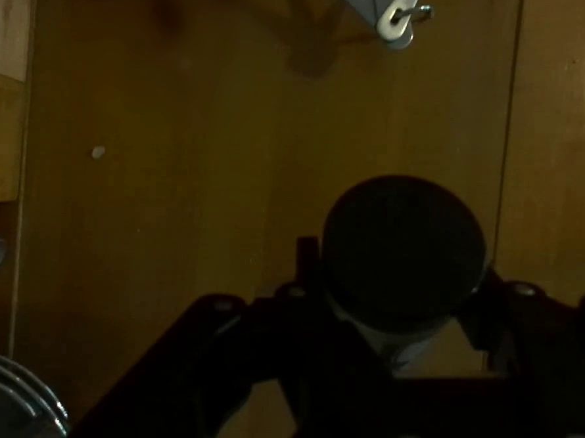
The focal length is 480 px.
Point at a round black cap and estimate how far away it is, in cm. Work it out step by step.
Pixel: (401, 236)
Endpoints: (342, 308), (455, 195)
Span in the image = sqrt((455 - 342)**2 + (308 - 195)**2) = 160 px
True span ~ 4.6 cm
Depth = focal length * true span / span in the image = 480 * 4.6 / 160 = 13.8 cm
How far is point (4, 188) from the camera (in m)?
0.285
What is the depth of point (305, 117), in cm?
31.3
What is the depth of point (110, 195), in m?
0.307
